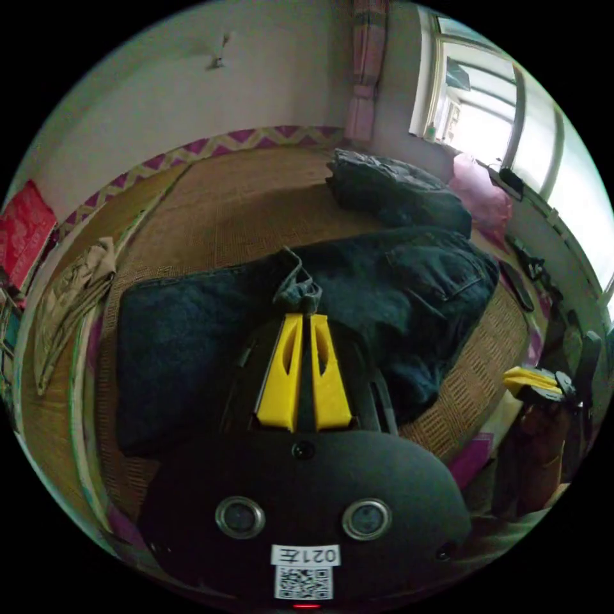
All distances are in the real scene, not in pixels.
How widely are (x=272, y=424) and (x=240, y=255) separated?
0.309 m

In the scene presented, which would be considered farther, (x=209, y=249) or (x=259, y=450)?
(x=209, y=249)

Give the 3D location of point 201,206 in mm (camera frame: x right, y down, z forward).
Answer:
(-335, -324, 436)

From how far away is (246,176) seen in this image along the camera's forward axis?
59.3 cm

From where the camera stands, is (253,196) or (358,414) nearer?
(358,414)

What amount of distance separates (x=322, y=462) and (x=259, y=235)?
38.0cm

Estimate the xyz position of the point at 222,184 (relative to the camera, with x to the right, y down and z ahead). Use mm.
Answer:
(-343, -491, 542)

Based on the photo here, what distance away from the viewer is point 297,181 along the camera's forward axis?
1.796 ft

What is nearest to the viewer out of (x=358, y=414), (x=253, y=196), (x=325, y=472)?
(x=325, y=472)

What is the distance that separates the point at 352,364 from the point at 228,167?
1095mm

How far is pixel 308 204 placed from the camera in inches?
17.04

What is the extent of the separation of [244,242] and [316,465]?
367 millimetres

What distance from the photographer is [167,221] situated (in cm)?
39.3

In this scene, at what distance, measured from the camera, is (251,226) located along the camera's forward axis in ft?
1.193

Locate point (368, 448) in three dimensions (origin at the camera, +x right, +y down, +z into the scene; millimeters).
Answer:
(18, 42, 45)

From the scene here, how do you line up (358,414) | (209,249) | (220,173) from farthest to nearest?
1. (220,173)
2. (209,249)
3. (358,414)

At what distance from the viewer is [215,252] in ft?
1.025

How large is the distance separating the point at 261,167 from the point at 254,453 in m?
0.976

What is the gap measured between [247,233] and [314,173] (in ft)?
1.695

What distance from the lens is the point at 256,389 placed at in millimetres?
72

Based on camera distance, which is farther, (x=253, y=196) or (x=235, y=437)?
(x=253, y=196)

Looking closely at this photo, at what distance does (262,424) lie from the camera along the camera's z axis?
61 mm

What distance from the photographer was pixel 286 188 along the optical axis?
1.634 ft
